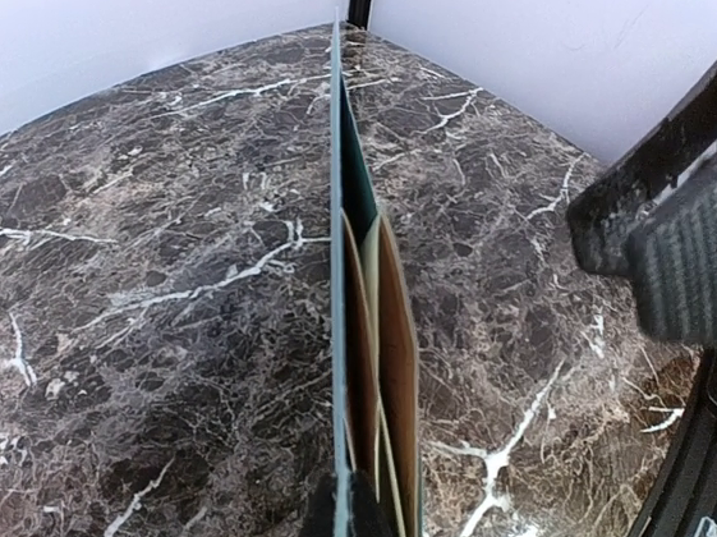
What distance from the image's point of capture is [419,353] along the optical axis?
296 millimetres

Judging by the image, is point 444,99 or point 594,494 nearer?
point 594,494

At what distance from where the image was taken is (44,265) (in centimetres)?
29.4

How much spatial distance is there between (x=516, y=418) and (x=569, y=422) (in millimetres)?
42

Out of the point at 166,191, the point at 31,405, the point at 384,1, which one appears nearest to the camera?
the point at 31,405

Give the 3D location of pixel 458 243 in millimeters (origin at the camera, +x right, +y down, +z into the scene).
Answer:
(85, -21, 368)

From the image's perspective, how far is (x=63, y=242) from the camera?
1.022 feet

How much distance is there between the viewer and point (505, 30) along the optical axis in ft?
1.894

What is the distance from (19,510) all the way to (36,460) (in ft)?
0.116

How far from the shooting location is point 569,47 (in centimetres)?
51.8

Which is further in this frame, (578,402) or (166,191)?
(166,191)

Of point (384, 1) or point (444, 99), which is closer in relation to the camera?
point (444, 99)

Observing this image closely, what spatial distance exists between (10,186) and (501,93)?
0.687m

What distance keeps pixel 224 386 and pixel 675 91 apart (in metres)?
0.606

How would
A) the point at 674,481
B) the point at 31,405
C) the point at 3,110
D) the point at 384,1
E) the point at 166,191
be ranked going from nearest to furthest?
1. the point at 31,405
2. the point at 674,481
3. the point at 166,191
4. the point at 3,110
5. the point at 384,1

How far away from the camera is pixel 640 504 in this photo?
0.234 meters

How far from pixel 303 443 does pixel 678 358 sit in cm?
32.7

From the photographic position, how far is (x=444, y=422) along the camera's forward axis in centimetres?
26.6

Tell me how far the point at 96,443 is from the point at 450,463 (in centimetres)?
21.8

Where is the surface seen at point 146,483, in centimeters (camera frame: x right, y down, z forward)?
(-12.1, 12.6, 21.3)

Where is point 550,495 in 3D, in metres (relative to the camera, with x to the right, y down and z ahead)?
(0.124, 0.145, 0.238)

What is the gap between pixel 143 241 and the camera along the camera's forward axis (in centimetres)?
32.5

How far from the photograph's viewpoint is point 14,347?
0.246 m
